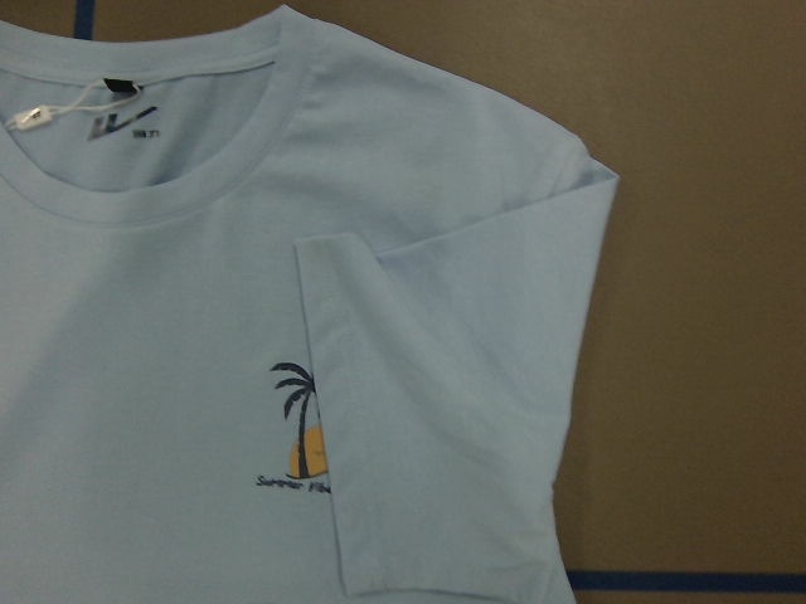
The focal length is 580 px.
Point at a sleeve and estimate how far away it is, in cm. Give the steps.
Pixel: (446, 336)
Edges: (311, 361), (573, 375)
Size in the image = √((573 - 311)² + (375 - 361)²) = 262 px
Physical size ≈ 13.3 cm
Distance from the camera = focal length × physical size / size in the image = 580 × 13.3 / 262 = 29.4 cm
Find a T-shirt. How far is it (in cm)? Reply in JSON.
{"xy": [297, 267], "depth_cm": 30.0}
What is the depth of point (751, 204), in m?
0.299
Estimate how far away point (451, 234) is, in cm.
30.0
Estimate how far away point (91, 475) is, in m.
0.294
